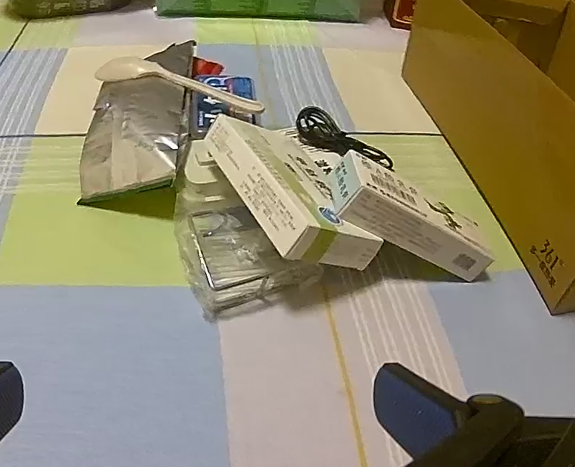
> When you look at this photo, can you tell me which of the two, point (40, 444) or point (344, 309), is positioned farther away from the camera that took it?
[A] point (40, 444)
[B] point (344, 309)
B
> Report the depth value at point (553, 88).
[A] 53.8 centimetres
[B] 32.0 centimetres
B
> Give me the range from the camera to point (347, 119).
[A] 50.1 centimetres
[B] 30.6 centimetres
A
